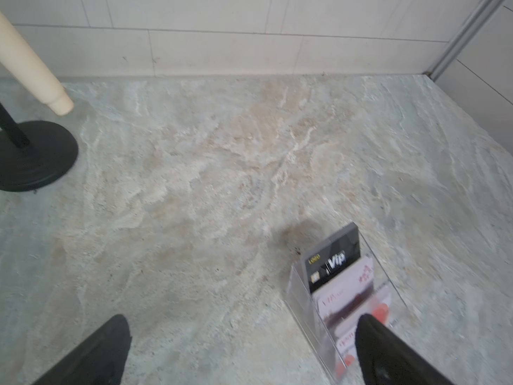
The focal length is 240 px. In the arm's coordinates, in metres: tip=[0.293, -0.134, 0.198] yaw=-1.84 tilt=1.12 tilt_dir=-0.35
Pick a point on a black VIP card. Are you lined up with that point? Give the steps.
Black VIP card: at (336, 253)
Spot straight below the gripper: (213, 355)
Error right in the image: about 0.124 m
Error up in the image: about 0.084 m
Image right, in the arm's axes = (cos(yaw), sin(yaw)) = (cos(-1.84), sin(-1.84)) = (-0.266, -0.964)
Image up, in the arm's axes = (-sin(yaw), cos(yaw)) = (0.964, -0.266)
Move = error right * image right + error up * image up = 0.124 * (-0.266, -0.964) + 0.084 * (0.964, -0.266) = (0.048, -0.142) m
Target = tip + move = (0.293, -0.134) + (0.048, -0.142) = (0.341, -0.276) m
Length of the move = sqrt(0.048^2 + (-0.142)^2) = 0.150 m
Lined up (within 0.02 m)? 0.150 >= 0.02, so no
